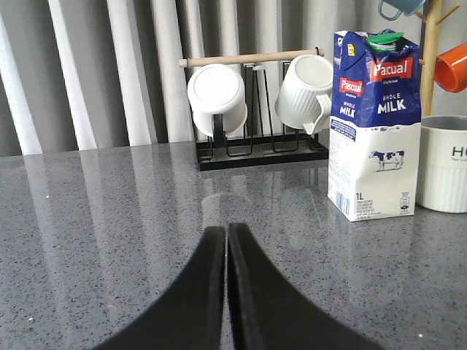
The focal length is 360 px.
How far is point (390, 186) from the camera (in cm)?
38.1
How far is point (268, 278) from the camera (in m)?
0.079
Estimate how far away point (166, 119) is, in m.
0.759
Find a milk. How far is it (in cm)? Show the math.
Location: (373, 124)
Edges: (371, 219), (379, 34)
Size in pixels = √((379 − 371)² + (219 − 34)²) = 185 px
True size ≈ 19.3 cm
Distance from the camera = focal length × true size / size in pixels = 360 × 19.3 / 185 = 37.6 cm
